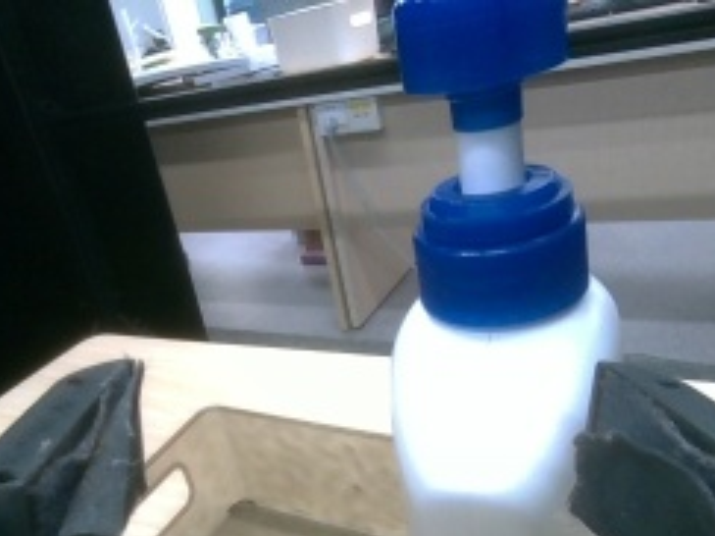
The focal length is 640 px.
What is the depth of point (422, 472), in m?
0.125
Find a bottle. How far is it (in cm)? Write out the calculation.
Pixel: (507, 331)
Edges: (395, 354), (615, 352)
Span in pixels = √((615 − 395)² + (354 − 352)²) = 220 px
True span ≈ 4.5 cm
Depth = focal length × true span ÷ span in pixels = 640 × 4.5 ÷ 220 = 13.1 cm
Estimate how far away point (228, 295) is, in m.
2.357
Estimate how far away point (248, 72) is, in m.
1.669
